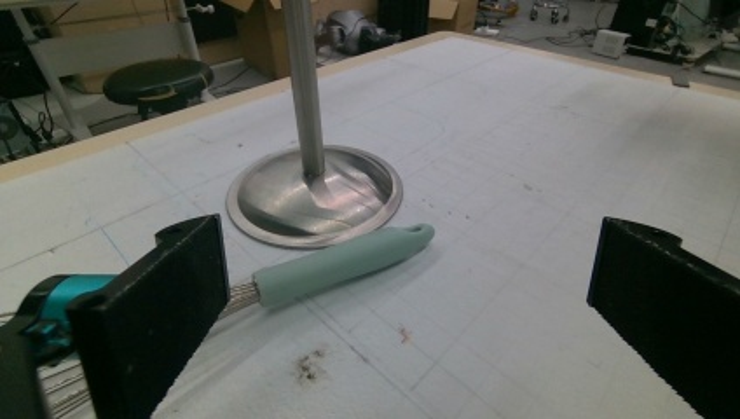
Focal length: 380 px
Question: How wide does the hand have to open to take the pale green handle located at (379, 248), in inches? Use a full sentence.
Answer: For the pale green handle located at (379, 248), the width is 0.9 inches.

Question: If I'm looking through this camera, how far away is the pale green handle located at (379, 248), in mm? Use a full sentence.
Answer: From the viewpoint of this photo, the pale green handle located at (379, 248) is 243 millimeters away.

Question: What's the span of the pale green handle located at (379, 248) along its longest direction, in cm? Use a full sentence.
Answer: The physical length of the pale green handle located at (379, 248) comes to roughly 12.2 centimeters.

